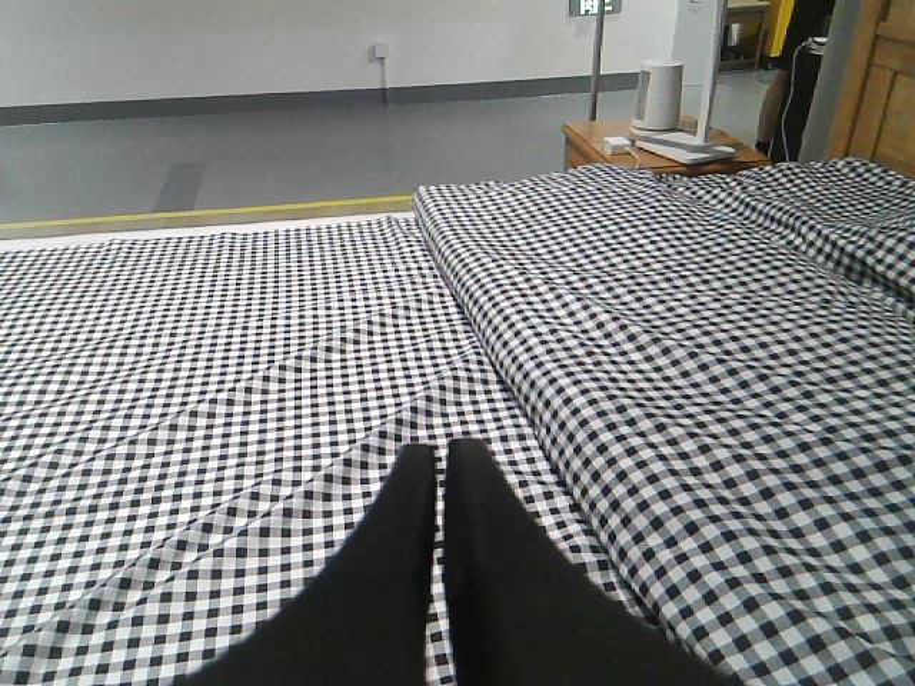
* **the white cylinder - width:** 0.4 feet
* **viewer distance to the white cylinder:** 6.3 feet
